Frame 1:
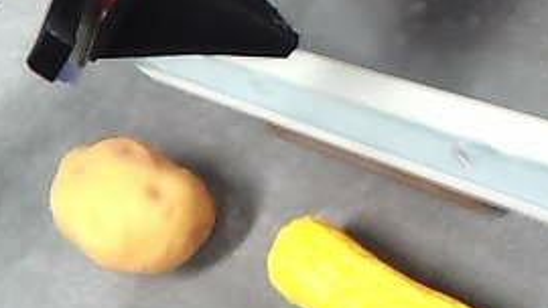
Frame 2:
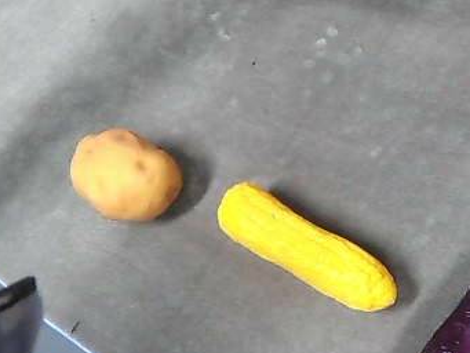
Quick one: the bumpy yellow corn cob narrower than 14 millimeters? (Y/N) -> N.
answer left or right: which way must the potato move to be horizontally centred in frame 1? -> Right.
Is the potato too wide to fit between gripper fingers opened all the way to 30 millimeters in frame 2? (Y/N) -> Y.
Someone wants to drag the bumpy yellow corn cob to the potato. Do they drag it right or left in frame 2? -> Left.
